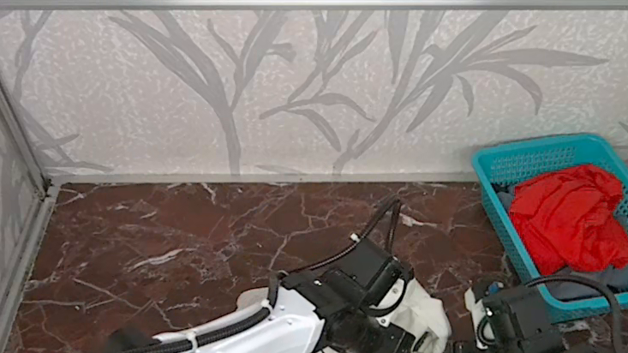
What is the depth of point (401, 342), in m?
0.799
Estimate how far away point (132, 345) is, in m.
0.513
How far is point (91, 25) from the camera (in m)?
1.029
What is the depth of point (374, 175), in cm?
126.8
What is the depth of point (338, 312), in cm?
65.4
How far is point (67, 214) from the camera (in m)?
1.190
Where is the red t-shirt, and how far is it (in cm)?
(565, 221), 103.1 cm
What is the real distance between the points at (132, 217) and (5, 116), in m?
0.279
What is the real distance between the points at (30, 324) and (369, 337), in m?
0.597
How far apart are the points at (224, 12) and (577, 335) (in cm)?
77.4
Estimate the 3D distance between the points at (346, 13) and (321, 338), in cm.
59.9
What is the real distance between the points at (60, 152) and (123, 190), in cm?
14.4
